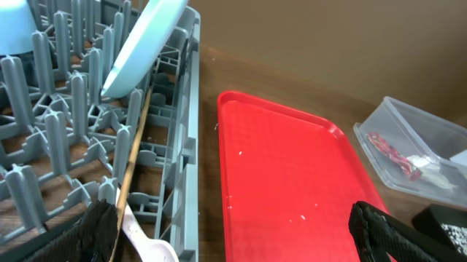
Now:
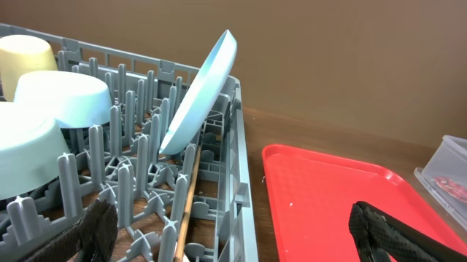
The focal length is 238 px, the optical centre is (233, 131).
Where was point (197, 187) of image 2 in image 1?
[145, 132]
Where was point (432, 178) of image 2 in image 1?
[366, 133]
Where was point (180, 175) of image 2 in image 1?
[122, 127]
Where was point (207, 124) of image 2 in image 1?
[161, 61]
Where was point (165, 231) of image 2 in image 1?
[102, 187]
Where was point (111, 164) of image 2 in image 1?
[41, 102]
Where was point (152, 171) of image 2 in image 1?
[93, 113]
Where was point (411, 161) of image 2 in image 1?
[352, 115]
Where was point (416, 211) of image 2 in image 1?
[347, 161]
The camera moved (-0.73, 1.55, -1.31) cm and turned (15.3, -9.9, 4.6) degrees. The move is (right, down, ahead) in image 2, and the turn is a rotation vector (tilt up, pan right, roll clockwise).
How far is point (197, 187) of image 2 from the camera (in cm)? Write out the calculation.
Match in image 1: (145, 132)
Lens distortion: small
Without the rotation = (145, 132) rotated by (-15.3, 9.9, -4.6) degrees = (190, 201)
Shift in y = 201 - 187 = 14 px
Pixels from centre = 201 - 131 = 70 px
Depth = (focal length * move down - pixels from centre * move ahead) / shift = (238 * 1.55 - 70 * (-1.31)) / 14 = (368.9 - (-91.7)) / 14 = 460.6 / 14 = 32.9 cm
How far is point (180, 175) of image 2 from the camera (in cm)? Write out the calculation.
Match in image 1: (122, 127)
Lens distortion: small
Without the rotation = (122, 127) rotated by (-15.3, 9.9, -4.6) degrees = (169, 197)
Shift in y = 197 - 175 = 22 px
Pixels from centre = 197 - 131 = 66 px
Depth = (focal length * move down - pixels from centre * move ahead) / shift = (238 * 1.55 - 66 * (-1.31)) / 22 = (368.9 - (-86.46)) / 22 = 455.36 / 22 = 20.7 cm
